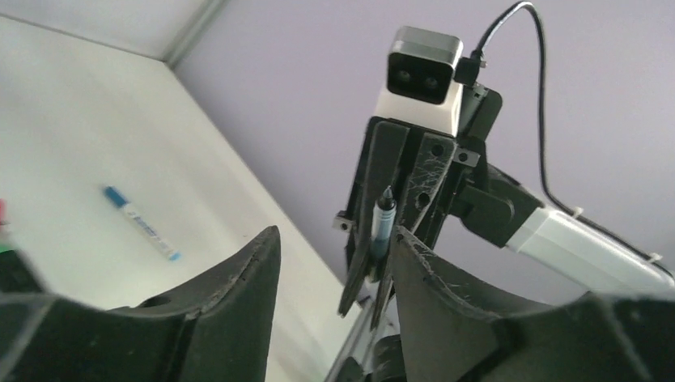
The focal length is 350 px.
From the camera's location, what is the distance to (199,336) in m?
0.06

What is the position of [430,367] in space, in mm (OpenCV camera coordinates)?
(23, 43, 85)

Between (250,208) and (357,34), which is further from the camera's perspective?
(357,34)

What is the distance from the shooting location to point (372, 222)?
0.21 metres

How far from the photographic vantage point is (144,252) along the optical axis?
41.7 cm

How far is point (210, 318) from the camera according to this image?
0.219ft

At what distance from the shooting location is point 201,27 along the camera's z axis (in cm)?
79.0

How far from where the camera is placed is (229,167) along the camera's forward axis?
70.0 cm

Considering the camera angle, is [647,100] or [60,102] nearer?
[60,102]

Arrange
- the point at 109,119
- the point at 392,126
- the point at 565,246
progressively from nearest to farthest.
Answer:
the point at 392,126 → the point at 565,246 → the point at 109,119

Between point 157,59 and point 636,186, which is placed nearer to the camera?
point 636,186

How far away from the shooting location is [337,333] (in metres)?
0.60

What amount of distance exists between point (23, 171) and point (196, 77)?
514 mm

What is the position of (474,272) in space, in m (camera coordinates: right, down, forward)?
(0.279, 0.165, 0.701)

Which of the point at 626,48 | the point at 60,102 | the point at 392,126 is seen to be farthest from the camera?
the point at 626,48

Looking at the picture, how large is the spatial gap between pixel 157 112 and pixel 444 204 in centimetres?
58.1

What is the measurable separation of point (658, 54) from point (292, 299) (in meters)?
0.73

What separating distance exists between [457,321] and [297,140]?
73.0 centimetres

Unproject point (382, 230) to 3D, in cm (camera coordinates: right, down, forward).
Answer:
(2.5, 2.2, 19.4)

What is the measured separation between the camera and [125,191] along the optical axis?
0.46 m

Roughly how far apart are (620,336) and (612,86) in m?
0.75

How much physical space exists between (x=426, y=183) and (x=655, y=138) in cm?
62.3

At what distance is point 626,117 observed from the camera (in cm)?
59.8
